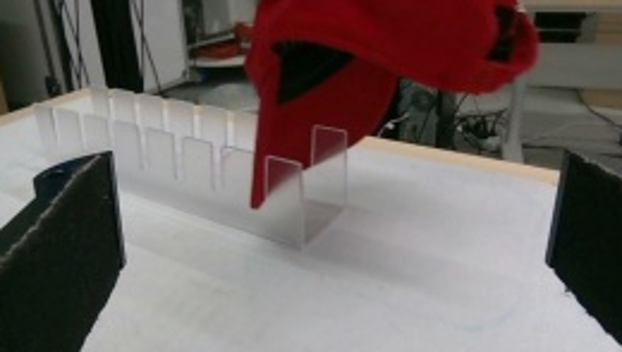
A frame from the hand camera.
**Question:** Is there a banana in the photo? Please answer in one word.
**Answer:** No

**Question:** What's the depth to the surface at 348,118? A rough figure will do.
**Answer:** 38 cm.

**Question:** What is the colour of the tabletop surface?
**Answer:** The tabletop surface is white.

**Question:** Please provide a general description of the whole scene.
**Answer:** A red cap hangs above and partly within a clear slotted rack that stands on a white surface with a light wooden edge. Dark gripper fingers are visible at the left and right sides, and the background contains a cluttered area with cables and equipment.

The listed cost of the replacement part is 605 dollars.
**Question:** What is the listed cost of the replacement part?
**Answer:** 605 dollars

